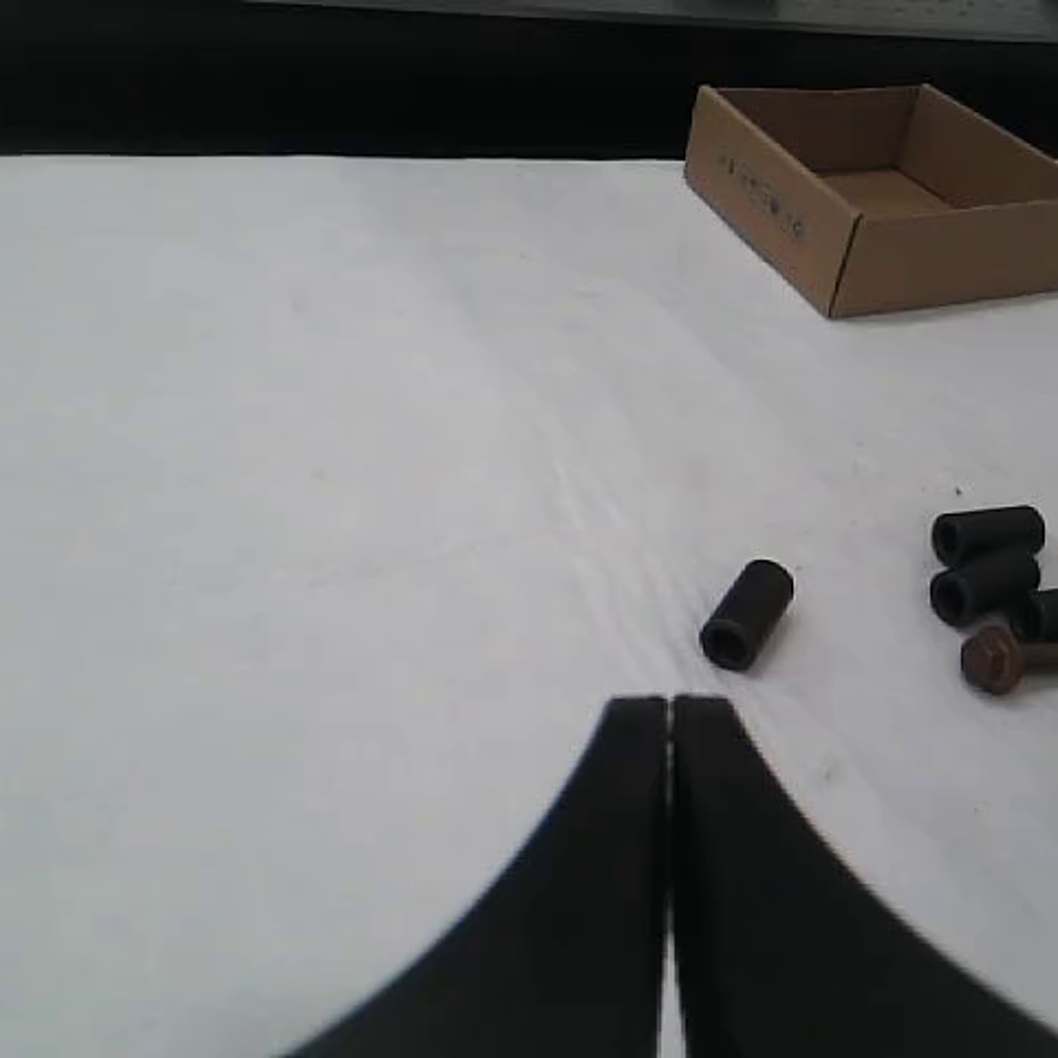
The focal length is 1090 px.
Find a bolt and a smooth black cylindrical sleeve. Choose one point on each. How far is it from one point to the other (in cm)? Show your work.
Bolt: pixel (997, 660), depth ≈ 31.0 cm
Smooth black cylindrical sleeve: pixel (752, 607), depth ≈ 30.8 cm
Difference across the image ≈ 7.1 cm
Depth difference = 31.0 - 30.8 = 0.2 cm
Total distance = √(difference across the image² + depth difference²) = √(7.1² + 0.2²) = 7.1 cm
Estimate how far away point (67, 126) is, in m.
0.53
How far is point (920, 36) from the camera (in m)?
0.68
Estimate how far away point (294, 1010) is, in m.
0.22
